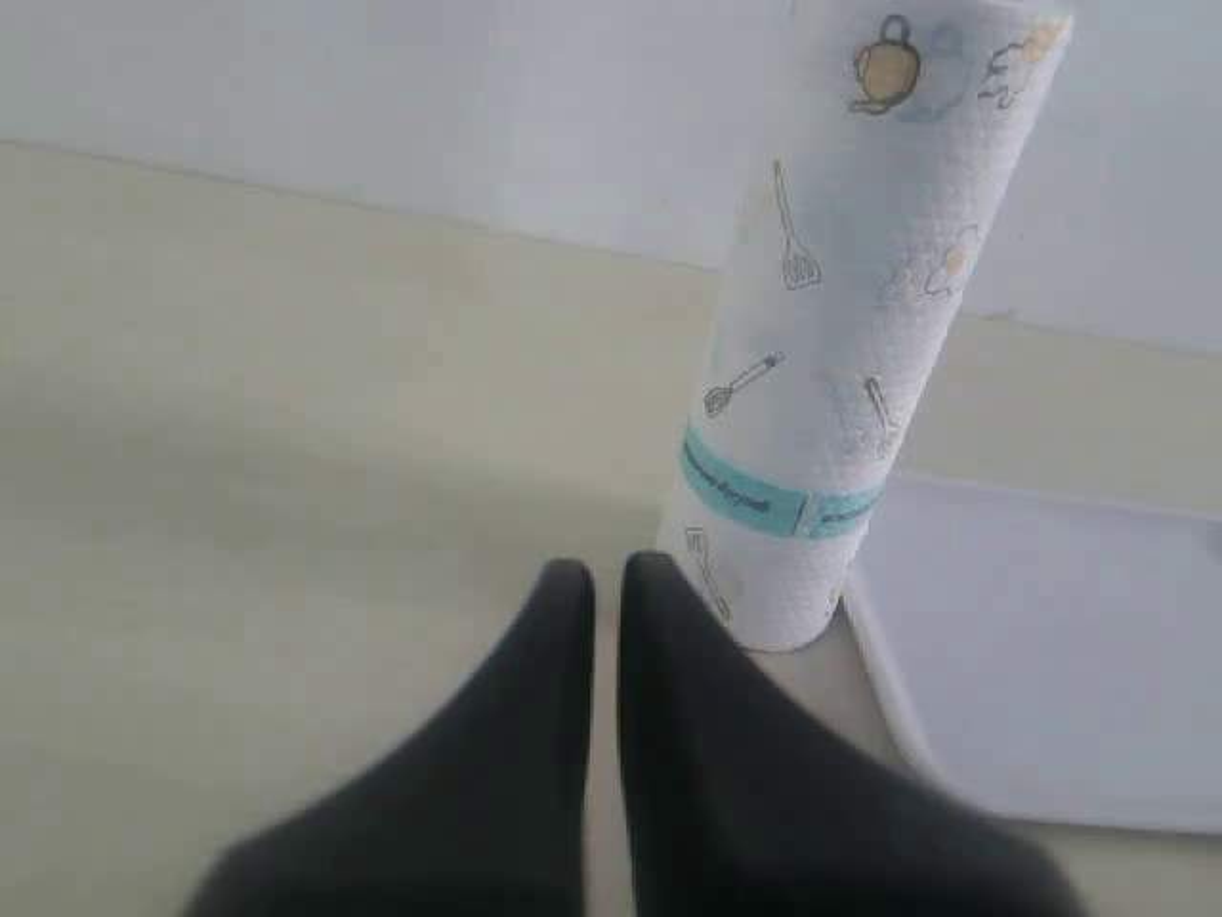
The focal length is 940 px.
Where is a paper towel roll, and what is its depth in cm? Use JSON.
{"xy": [905, 106], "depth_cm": 26.3}
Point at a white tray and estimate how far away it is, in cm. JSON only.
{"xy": [1041, 631], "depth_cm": 41.4}
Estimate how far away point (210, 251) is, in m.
0.574
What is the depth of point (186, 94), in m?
0.638
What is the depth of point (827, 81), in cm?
27.1
